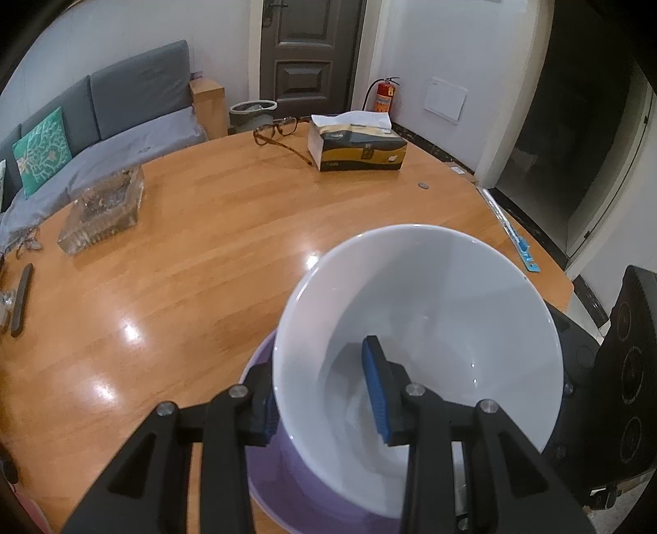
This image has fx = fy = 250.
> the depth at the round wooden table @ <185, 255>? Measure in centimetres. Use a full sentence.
Measured from the camera, the round wooden table @ <185, 255> is 26.0 centimeters away.
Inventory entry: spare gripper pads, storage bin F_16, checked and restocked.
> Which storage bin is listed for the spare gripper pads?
Bin F_16.
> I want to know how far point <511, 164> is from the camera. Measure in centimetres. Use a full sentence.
The depth of point <511, 164> is 204.3 centimeters.
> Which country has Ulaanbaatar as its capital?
Ulaanbaatar is the capital of Mongolia.
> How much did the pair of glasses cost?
Can't tell from the photo.
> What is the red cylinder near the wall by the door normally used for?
Putting out small fires.
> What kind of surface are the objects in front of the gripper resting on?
They are resting on a shiny, light-brown wooden tabletop.
